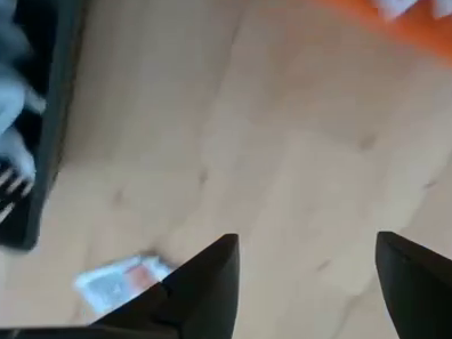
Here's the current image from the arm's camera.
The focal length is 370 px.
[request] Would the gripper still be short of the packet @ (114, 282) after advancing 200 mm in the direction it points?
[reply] no
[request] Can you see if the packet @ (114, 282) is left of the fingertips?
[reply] yes
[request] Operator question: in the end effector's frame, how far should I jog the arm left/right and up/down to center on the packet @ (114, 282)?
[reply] 114 mm to the left and 91 mm down
